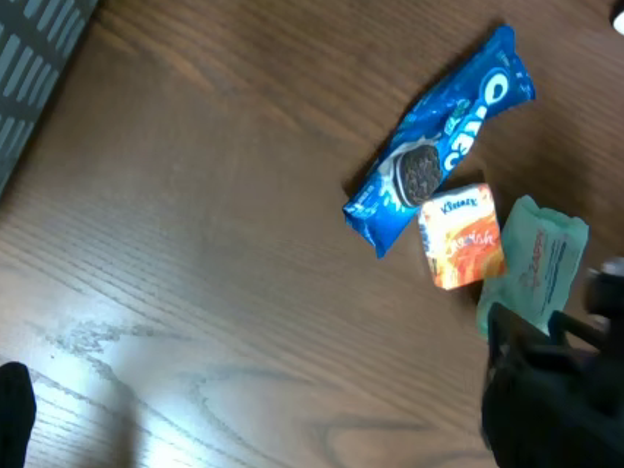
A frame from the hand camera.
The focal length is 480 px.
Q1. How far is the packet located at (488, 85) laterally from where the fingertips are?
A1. right 167 millimetres

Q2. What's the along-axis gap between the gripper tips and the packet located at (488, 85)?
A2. 277 millimetres

